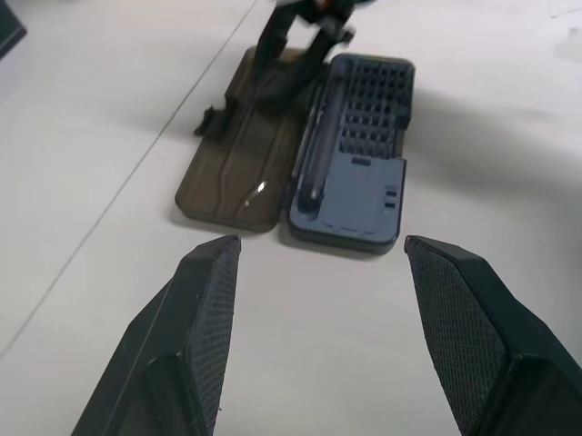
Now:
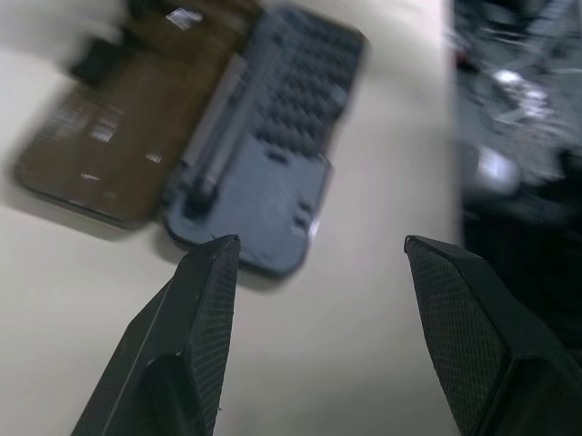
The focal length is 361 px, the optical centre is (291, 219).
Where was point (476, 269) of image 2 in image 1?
on the gripper
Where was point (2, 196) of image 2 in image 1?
hidden
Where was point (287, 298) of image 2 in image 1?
hidden
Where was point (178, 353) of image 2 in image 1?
on the gripper
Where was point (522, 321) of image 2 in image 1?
on the gripper
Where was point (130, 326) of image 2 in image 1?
on the gripper
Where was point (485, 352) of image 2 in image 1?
on the gripper
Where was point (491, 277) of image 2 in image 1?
on the gripper
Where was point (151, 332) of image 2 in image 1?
on the gripper
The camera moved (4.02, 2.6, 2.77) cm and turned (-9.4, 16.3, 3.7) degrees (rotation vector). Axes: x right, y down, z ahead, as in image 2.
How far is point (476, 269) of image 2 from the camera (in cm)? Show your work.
Match in image 1: it moves with the camera, so can't triangulate
Depth by eye ≈ 7.3 cm
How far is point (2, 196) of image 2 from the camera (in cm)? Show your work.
Match in image 1: hidden, so can't triangulate
Depth by eye ≈ 18.5 cm
